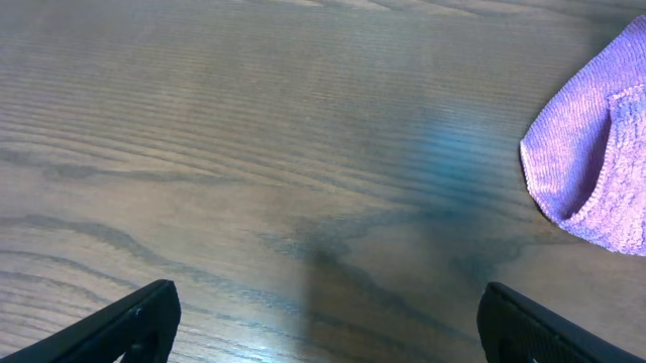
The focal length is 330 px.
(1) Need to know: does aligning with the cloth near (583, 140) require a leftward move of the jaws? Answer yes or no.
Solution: No
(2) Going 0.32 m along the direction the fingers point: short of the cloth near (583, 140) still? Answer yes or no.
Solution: No
